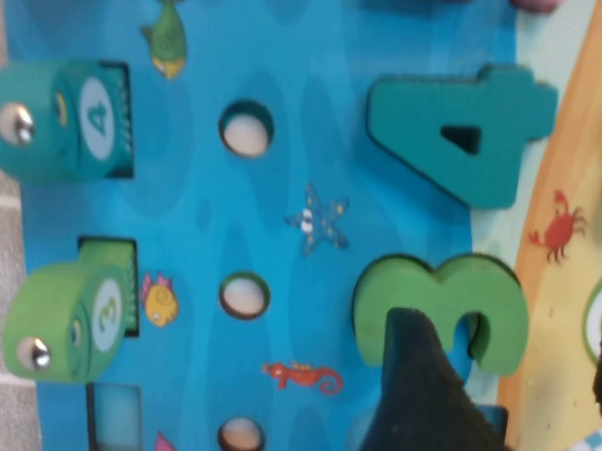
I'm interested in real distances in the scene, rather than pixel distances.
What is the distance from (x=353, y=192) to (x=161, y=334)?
5.8 centimetres

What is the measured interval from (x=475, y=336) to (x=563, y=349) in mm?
22

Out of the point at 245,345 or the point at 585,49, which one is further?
the point at 245,345

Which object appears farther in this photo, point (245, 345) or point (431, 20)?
point (245, 345)

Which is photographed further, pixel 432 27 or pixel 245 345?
pixel 245 345

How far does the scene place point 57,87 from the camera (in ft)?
0.32

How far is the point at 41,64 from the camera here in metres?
0.10

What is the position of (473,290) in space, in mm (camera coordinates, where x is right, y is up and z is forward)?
(37, -13, 124)

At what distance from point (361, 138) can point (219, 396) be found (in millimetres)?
73

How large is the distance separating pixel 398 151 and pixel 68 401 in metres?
0.10

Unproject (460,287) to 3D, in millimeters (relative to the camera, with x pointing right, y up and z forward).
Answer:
(34, -12, 124)

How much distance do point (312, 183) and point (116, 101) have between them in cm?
4.5

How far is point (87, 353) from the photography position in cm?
11.3

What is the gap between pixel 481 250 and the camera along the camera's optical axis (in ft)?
0.43

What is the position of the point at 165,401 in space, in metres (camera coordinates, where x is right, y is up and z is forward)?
(-0.035, -0.043, 0.145)

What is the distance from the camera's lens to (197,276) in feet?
0.45

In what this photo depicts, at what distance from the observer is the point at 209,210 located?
5.19 inches

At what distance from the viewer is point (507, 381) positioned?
0.14m

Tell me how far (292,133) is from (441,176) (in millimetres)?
34

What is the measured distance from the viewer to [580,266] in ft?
0.43

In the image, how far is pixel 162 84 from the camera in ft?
0.41
